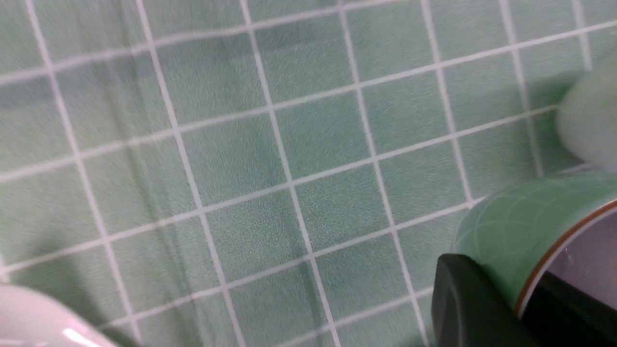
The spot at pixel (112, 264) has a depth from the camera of 19.4 cm.
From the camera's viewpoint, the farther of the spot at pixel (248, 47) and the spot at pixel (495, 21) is the spot at pixel (495, 21).
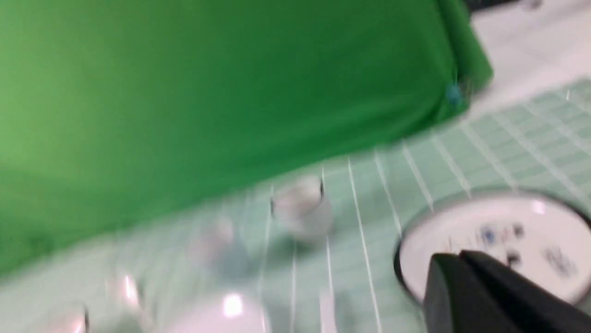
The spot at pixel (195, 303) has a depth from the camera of 53.5 cm.
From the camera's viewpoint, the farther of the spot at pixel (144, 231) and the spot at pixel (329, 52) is the spot at pixel (144, 231).
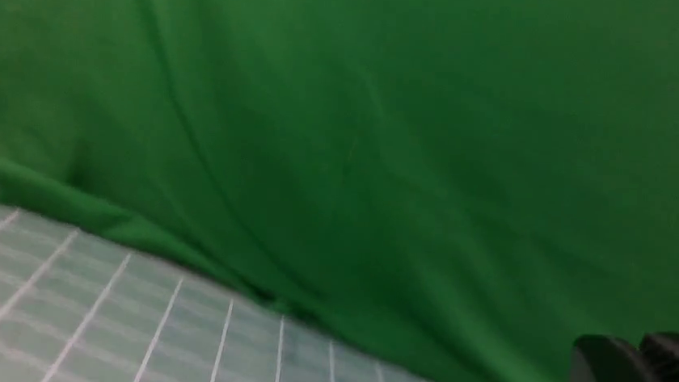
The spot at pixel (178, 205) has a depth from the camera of 65.0 cm.
